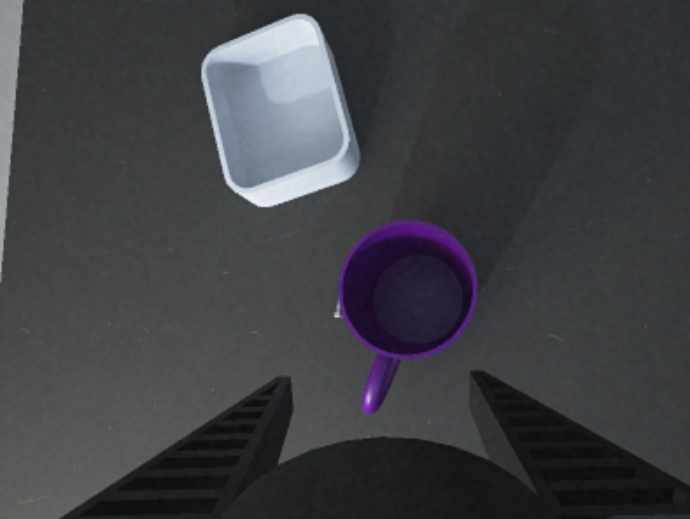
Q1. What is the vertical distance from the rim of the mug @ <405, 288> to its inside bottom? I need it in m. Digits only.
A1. 0.062

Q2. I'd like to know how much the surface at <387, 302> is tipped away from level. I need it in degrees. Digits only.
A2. 0

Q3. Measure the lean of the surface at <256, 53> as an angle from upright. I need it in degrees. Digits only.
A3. 1

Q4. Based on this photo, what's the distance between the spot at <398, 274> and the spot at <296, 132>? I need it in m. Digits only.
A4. 0.134

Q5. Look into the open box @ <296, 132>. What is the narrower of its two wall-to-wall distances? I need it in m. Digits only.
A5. 0.086

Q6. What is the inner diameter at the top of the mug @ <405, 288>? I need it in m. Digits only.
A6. 0.075

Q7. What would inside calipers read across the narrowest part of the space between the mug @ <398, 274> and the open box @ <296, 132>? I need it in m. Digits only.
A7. 0.064

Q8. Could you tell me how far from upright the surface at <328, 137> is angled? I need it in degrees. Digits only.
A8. 90

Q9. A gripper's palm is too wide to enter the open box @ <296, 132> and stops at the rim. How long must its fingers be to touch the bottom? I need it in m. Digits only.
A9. 0.029

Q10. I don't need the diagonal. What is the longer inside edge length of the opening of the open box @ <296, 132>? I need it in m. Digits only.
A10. 0.107

